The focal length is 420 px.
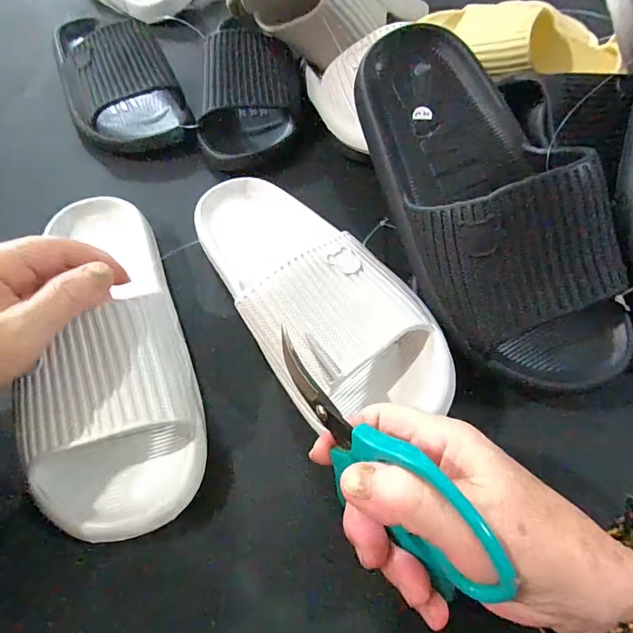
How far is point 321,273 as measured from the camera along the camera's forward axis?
0.259 metres

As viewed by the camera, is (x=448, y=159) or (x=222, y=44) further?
(x=222, y=44)

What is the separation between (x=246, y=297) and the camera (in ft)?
0.836

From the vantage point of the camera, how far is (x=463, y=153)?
284mm

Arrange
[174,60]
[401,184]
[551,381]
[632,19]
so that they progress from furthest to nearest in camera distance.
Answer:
1. [174,60]
2. [632,19]
3. [401,184]
4. [551,381]

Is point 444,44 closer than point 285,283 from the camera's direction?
No

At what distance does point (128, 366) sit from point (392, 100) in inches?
9.74

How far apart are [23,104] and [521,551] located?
1.101m

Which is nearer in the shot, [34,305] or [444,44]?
[34,305]

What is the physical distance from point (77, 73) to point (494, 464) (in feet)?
1.655

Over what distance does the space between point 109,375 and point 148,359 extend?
0.071 ft

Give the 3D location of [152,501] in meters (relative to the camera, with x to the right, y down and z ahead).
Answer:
(-0.090, 0.102, 0.231)

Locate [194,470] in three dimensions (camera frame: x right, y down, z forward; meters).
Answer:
(-0.070, 0.089, 0.242)

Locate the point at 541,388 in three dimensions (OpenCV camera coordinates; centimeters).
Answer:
(13.5, 4.3, 25.3)

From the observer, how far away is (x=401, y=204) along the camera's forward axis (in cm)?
27.9

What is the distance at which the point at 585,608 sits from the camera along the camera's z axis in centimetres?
15.8

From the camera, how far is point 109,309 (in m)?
0.239

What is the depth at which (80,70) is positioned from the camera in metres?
0.419

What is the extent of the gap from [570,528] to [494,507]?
32mm

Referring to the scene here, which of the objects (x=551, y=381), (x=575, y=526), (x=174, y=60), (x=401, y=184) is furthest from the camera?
(x=174, y=60)

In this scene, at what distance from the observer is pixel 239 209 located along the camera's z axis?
0.350m

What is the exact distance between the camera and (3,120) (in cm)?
84.5

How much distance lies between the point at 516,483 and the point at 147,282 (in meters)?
0.256
